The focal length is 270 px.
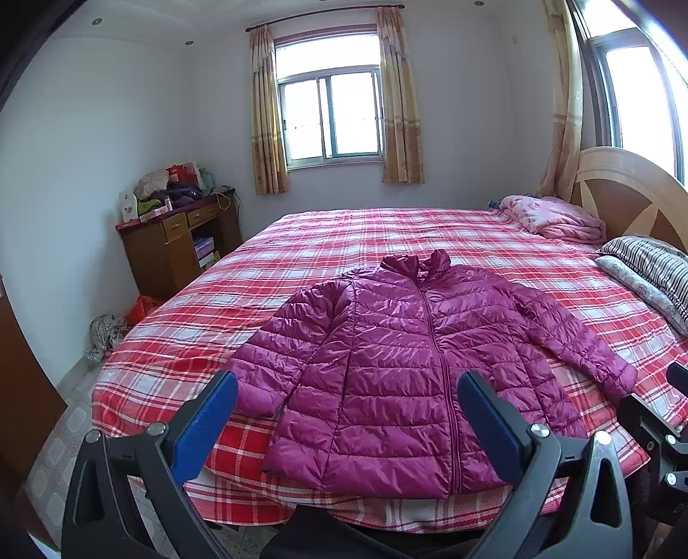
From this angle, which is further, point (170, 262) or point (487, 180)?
point (487, 180)

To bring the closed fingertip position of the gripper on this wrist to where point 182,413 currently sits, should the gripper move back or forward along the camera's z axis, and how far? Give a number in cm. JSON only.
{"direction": "back", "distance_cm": 5.6}

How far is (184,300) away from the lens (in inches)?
26.62

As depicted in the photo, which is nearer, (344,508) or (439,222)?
(344,508)

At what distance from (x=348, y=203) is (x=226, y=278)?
186.5 centimetres

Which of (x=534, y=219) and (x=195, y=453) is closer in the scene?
(x=195, y=453)

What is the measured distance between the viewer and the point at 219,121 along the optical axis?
2.08 m

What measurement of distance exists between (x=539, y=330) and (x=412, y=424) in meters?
0.33

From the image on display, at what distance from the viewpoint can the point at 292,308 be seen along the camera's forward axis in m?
0.54

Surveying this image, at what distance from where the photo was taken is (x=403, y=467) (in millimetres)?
263

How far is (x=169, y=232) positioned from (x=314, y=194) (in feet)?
4.56

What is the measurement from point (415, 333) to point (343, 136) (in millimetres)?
2344

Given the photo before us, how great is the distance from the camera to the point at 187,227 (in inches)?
70.43

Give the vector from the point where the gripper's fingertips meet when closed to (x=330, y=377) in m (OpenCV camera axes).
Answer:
(-0.024, 0.084, 0.252)

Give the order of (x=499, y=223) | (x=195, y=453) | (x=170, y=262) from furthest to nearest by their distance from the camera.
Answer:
(x=170, y=262) → (x=499, y=223) → (x=195, y=453)

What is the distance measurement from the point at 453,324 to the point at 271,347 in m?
0.34

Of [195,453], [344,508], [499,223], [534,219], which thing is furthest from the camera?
[499,223]

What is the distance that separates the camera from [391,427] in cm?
31.2

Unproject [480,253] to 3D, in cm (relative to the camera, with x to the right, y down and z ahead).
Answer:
(46.6, -15.0, 82.9)

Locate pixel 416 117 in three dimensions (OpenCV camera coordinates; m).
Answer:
(0.609, -1.550, 1.845)

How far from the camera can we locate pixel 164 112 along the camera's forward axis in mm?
1669

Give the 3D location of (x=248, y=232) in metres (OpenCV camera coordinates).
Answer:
(-1.045, -0.692, 2.646)

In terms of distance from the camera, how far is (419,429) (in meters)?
0.30

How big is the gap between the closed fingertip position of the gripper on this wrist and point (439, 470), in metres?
0.24

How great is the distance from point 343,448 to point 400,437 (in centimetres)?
7.4

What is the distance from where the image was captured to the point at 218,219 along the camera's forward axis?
2256 mm

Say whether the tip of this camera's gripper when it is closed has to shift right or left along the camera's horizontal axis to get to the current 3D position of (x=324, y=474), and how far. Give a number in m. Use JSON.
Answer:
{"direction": "left", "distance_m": 0.026}
